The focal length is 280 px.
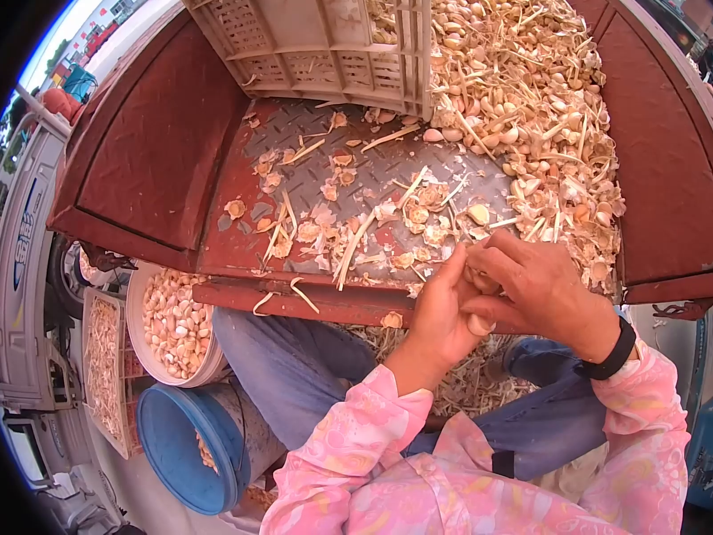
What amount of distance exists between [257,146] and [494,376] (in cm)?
66.6

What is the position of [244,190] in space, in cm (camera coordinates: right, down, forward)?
(-16.3, -11.0, 36.0)

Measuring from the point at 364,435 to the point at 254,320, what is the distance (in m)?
0.226

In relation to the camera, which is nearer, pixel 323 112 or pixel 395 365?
pixel 395 365

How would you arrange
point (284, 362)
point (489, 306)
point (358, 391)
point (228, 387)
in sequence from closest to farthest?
point (489, 306) < point (358, 391) < point (284, 362) < point (228, 387)

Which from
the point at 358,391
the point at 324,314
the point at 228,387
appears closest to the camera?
the point at 358,391

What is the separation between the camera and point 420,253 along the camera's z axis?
305 millimetres

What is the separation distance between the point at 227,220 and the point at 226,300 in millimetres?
111

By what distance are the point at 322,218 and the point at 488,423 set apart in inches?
14.47

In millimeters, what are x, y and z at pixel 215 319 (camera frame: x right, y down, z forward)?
(-213, 75, 368)

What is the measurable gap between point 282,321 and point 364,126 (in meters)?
0.316

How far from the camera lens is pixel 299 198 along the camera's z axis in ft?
1.141

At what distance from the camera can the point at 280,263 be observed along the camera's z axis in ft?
1.064

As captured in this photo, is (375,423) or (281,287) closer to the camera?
(375,423)

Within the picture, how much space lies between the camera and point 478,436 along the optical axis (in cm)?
30.1

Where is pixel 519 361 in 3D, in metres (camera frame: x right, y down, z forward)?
(0.332, 0.195, 0.469)

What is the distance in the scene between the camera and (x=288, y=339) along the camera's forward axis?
394 mm

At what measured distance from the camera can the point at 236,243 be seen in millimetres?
342

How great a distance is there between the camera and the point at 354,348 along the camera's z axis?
21.70 inches

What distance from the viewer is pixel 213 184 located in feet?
1.150

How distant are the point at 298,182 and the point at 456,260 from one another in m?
0.232

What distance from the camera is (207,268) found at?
33.9cm
